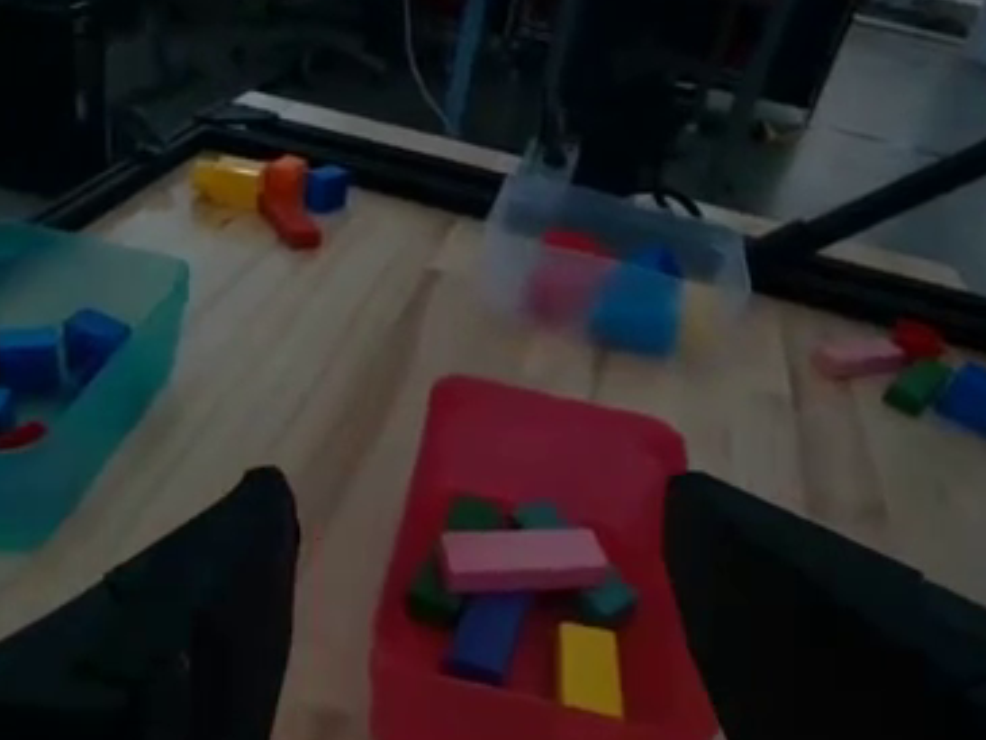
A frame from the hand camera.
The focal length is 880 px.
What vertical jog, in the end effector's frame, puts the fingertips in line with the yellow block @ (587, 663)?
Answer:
down: 18.7 centimeters
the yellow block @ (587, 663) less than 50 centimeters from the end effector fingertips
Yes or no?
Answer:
yes
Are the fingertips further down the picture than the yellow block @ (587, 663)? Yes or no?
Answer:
no
